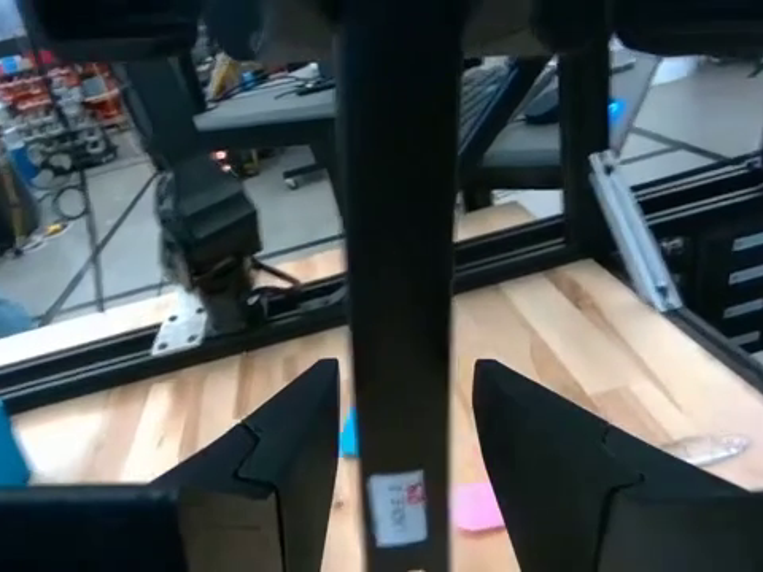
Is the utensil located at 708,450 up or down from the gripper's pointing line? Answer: down
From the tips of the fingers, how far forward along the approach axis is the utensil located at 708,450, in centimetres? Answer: 15.6 centimetres
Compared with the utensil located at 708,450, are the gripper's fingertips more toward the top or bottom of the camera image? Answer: top
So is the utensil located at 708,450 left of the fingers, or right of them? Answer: right
